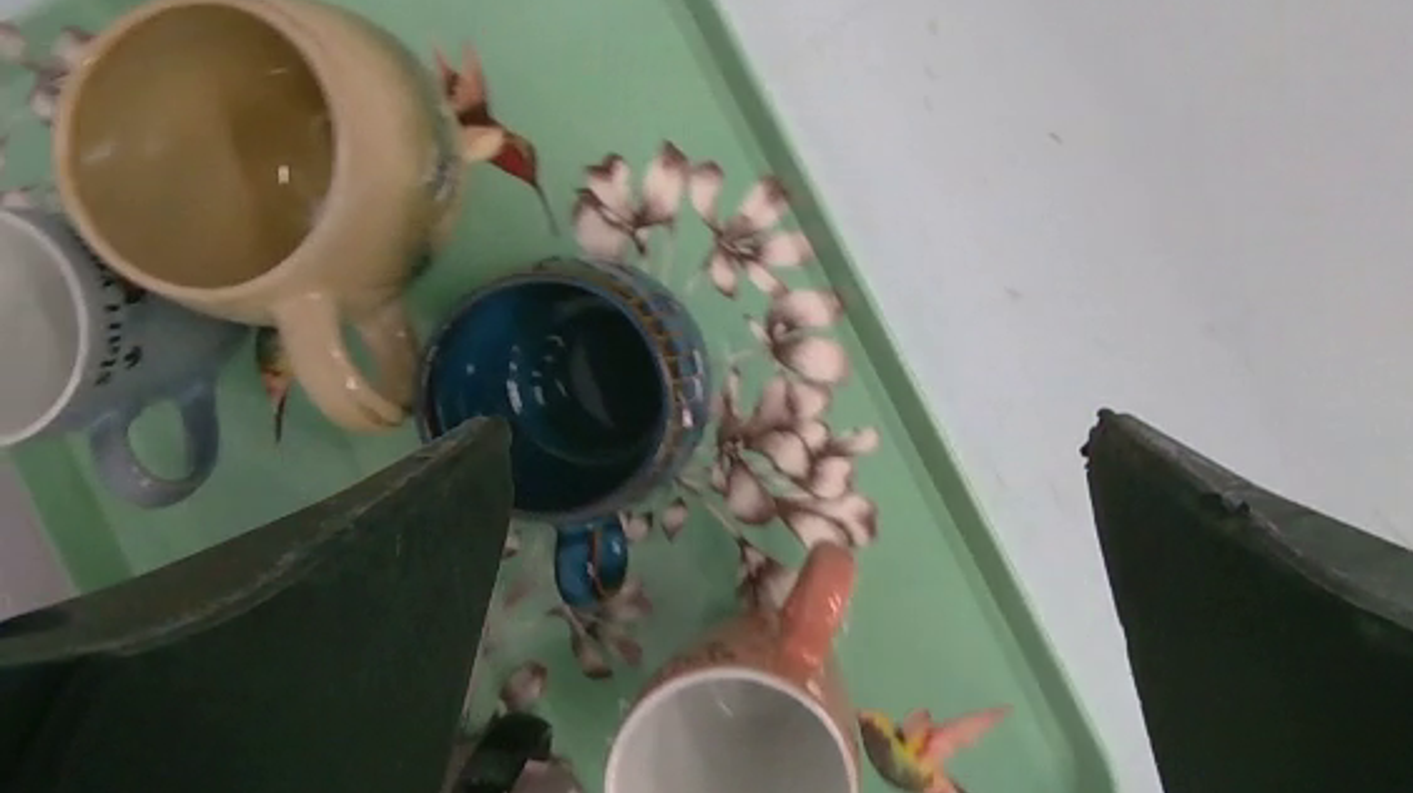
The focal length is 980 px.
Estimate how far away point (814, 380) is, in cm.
34.2
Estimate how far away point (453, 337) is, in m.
0.293
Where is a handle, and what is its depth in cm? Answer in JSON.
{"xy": [365, 405], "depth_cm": 28.2}
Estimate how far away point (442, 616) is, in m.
0.121
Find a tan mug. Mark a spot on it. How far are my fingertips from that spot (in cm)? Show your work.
Where the fingertips would meet: at (799, 440), depth: about 14.9 cm
Tan mug: at (259, 154), depth: about 32.8 cm
Ahead = object depth - fingertip depth = 32.8 - 14.9 = 17.9 cm
Right of the fingertips: about -18.4 cm
Down from the fingertips: about -7.5 cm
Distance = sqrt(ahead^2 + right^2 + down^2) = sqrt(17.9^2 + (-18.4)^2 + (-7.5)^2) = 26.7 cm
